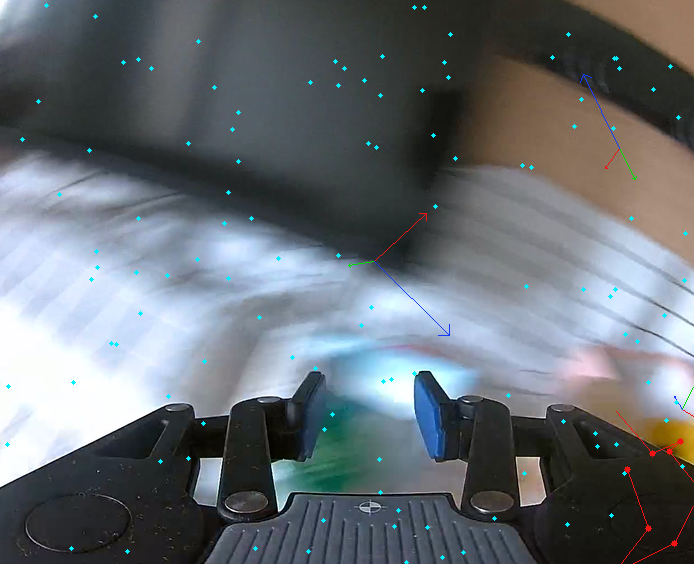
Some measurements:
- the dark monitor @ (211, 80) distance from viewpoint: 0.323 metres
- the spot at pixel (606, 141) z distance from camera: 0.366 metres
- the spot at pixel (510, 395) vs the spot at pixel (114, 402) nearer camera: the spot at pixel (114, 402)
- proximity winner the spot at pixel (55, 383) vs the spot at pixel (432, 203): the spot at pixel (55, 383)
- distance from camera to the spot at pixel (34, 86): 0.351 metres
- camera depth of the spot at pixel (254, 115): 0.333 metres
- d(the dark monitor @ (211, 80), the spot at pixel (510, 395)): 0.405 metres
